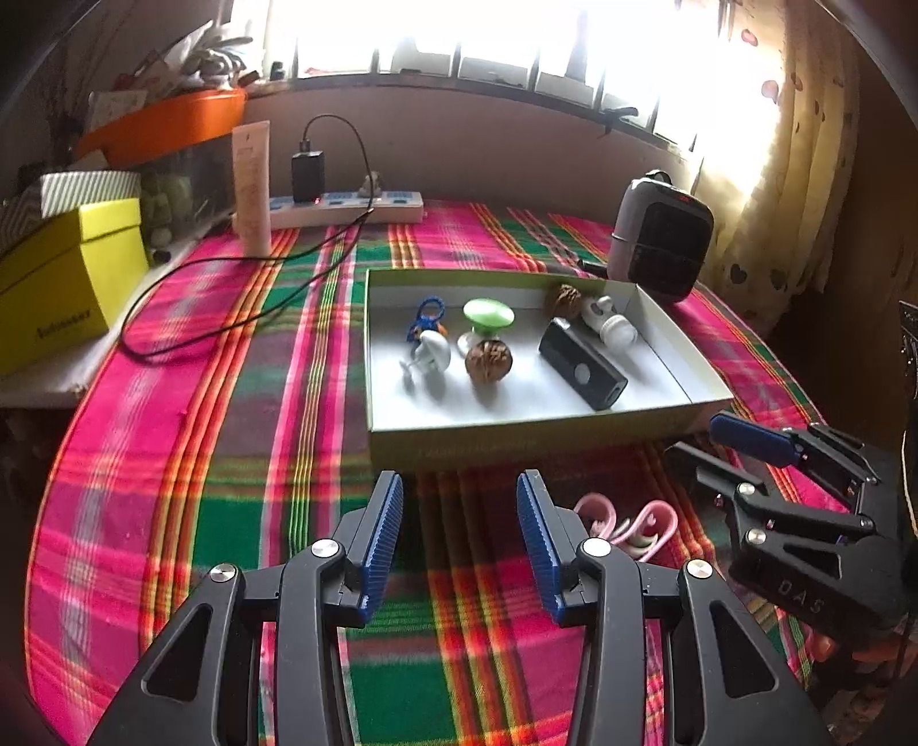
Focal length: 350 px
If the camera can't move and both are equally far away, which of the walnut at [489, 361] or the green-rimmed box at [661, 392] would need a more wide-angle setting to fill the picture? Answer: The green-rimmed box
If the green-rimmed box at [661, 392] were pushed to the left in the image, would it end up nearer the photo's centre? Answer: Yes
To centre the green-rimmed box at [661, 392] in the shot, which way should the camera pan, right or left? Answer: Right
